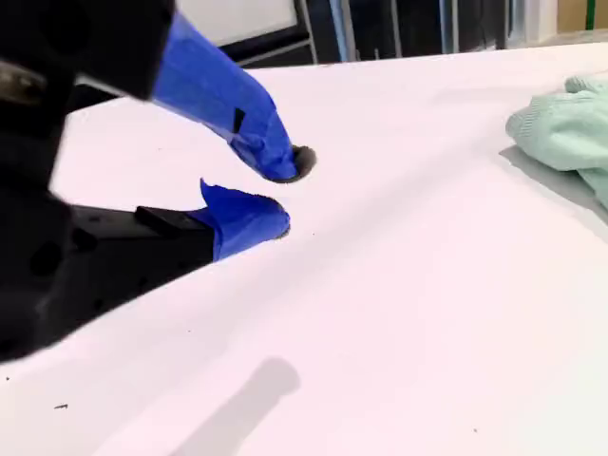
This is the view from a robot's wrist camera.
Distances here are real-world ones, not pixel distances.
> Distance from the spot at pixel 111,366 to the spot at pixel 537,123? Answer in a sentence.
It comes to 19.6 cm.
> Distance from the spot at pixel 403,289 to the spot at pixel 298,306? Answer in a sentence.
It comes to 3.9 cm.
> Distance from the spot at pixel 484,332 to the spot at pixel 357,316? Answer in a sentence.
It comes to 4.0 cm.
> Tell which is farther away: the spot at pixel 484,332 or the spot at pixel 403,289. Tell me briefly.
the spot at pixel 403,289
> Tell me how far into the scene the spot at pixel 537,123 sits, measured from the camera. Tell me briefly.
Maybe 17.6 cm.
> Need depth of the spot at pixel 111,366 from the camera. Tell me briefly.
Roughly 14.8 cm.
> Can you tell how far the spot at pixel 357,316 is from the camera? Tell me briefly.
Somewhere near 14.0 cm.
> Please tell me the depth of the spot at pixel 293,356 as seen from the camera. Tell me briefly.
Estimated at 13.1 cm.
